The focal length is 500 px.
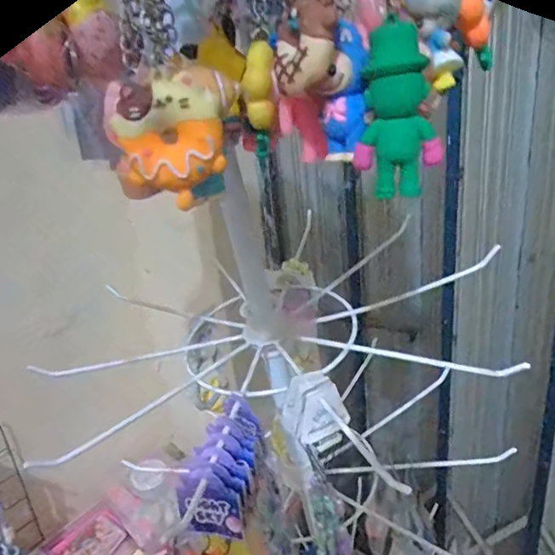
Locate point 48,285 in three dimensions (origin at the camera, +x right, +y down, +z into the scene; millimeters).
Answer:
(-332, 12, 725)

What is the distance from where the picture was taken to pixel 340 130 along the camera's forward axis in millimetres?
205

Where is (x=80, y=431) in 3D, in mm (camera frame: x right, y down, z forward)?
(-342, 267, 870)

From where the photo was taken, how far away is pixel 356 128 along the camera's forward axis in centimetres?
20.1

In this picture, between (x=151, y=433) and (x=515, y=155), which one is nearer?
(x=515, y=155)

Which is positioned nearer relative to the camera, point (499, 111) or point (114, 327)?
point (499, 111)

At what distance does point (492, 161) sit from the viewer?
72.2cm

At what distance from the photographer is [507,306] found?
0.809 metres

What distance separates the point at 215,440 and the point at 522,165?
0.632 metres

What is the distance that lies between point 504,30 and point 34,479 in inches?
38.82

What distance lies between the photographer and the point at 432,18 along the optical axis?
0.204 metres

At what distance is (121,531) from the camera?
2.910ft

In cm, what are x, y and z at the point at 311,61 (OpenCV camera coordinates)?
(1.2, -8.0, 18.5)

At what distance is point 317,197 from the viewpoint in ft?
3.019

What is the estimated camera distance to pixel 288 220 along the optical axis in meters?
0.922

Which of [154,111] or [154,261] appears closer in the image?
[154,111]

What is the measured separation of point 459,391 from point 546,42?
0.541 m

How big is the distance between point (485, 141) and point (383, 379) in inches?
17.92

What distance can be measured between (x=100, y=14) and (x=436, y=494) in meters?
0.938

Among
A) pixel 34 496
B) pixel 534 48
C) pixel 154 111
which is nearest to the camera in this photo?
pixel 154 111

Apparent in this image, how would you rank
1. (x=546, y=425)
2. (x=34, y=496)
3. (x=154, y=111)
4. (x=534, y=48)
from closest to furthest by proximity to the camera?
(x=154, y=111), (x=534, y=48), (x=546, y=425), (x=34, y=496)

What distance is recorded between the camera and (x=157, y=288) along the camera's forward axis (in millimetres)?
1009

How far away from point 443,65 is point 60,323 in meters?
0.744
